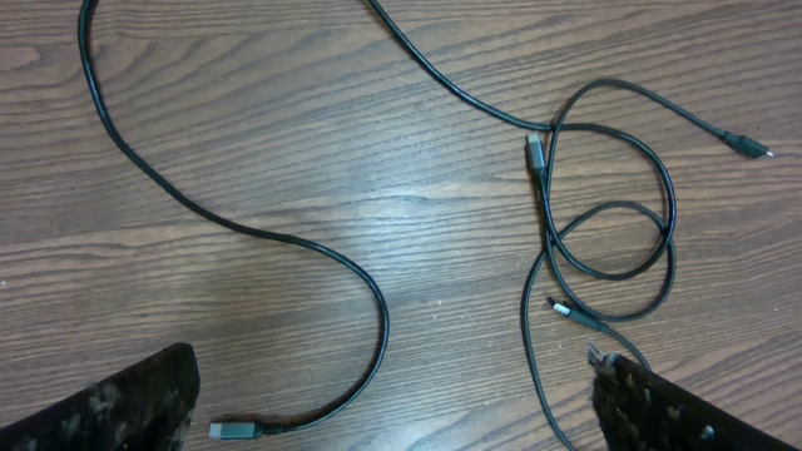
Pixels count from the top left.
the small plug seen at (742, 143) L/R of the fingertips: right
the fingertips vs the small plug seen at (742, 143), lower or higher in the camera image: lower
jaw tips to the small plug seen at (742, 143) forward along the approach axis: 25.9 cm
